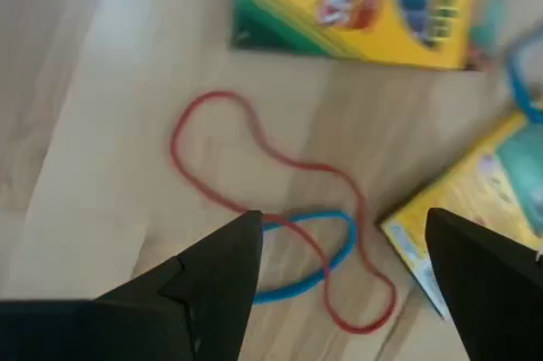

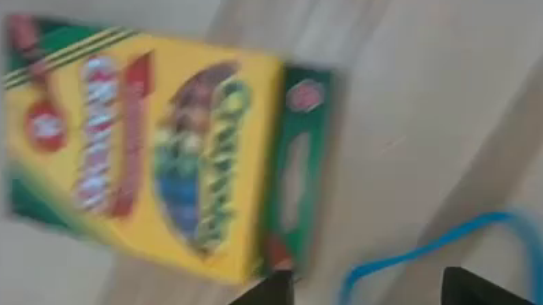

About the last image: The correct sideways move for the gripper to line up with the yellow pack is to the left.
